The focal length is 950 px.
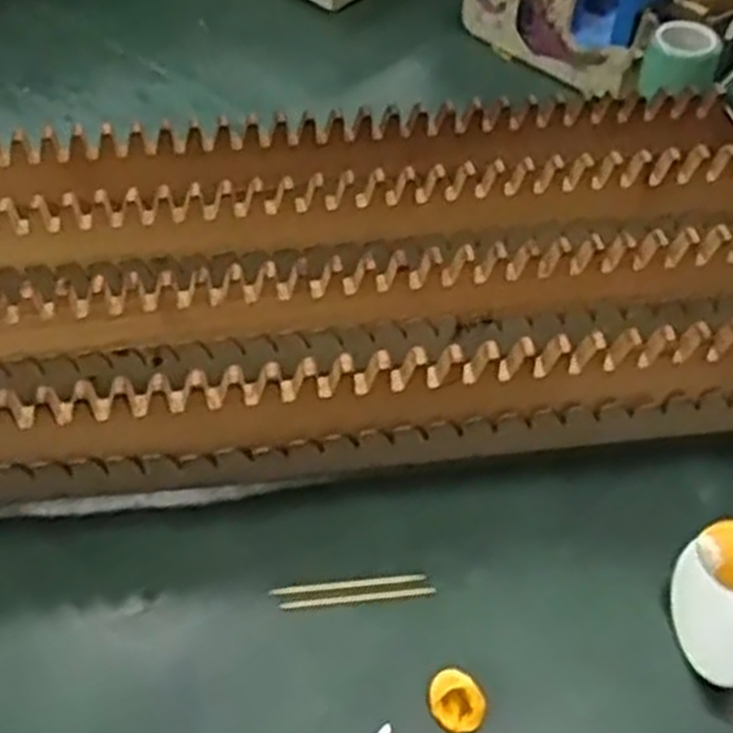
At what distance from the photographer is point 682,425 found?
0.405m

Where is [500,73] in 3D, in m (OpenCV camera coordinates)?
(0.090, -0.196, 0.633)

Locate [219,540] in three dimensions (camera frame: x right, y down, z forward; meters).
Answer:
(-0.062, 0.073, 0.402)

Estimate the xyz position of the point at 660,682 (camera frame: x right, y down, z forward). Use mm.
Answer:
(111, 119, 365)

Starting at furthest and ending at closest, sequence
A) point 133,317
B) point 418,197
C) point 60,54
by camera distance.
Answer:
1. point 60,54
2. point 418,197
3. point 133,317

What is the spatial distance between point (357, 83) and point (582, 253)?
0.280 meters

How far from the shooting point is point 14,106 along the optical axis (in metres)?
0.606

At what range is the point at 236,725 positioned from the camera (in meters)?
0.349

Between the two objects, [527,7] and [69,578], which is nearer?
[69,578]

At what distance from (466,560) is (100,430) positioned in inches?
6.15

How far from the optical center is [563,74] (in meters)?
0.609

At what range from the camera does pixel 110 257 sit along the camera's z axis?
43.9cm

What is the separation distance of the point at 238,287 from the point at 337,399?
0.069 metres

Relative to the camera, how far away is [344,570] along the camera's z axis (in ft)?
1.271

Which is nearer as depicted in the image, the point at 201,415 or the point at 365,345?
the point at 201,415

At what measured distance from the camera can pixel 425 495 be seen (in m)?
0.414

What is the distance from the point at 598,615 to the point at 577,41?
0.377 m

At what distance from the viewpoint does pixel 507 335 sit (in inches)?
16.84

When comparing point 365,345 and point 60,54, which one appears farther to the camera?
point 60,54

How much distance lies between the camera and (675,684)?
36.3 cm

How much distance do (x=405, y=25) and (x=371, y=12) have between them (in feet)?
0.102

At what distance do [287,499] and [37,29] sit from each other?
43.1cm

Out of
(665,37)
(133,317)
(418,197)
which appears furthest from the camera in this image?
(665,37)
